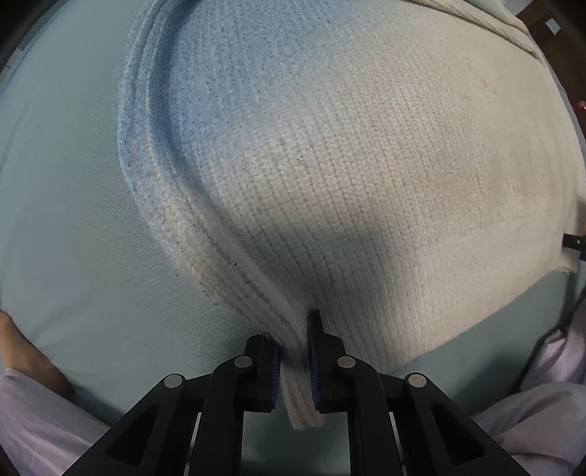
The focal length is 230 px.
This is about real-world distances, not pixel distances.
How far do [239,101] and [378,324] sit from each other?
12.1 centimetres

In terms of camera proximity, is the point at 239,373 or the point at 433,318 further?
the point at 433,318

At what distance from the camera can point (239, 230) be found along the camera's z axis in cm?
9.4

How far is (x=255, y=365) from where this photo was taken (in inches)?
2.77

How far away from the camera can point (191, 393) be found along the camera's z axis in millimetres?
58

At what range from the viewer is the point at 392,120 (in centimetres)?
9.0

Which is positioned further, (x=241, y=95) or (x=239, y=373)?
(x=241, y=95)

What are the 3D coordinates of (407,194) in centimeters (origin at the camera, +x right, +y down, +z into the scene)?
(5.1, -2.0, 9.4)

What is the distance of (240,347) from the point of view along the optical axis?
98mm

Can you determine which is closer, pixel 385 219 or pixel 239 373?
pixel 239 373

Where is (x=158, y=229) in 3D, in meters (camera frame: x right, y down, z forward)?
(-0.058, -0.005, 0.088)

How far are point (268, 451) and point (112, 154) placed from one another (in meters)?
0.203

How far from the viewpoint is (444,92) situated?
0.291 ft

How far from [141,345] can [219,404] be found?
0.080 metres

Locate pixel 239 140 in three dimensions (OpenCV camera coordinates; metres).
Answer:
(-0.022, -0.041, 0.089)

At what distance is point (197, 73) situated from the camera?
84 millimetres

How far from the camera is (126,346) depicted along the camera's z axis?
9.7 cm

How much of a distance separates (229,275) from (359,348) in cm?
7.1

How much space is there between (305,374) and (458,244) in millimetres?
102

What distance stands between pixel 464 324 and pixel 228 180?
0.498 feet

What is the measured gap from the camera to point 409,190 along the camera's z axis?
94 mm
